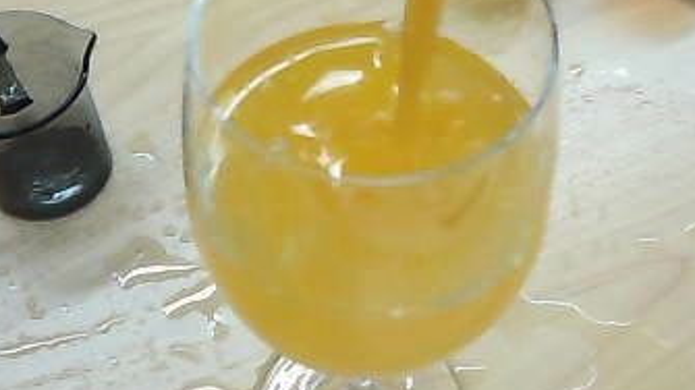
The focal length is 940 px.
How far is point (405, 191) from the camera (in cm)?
16.7
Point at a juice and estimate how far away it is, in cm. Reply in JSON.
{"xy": [364, 272], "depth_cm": 17.2}
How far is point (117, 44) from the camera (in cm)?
42.4
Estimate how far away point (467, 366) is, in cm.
33.9
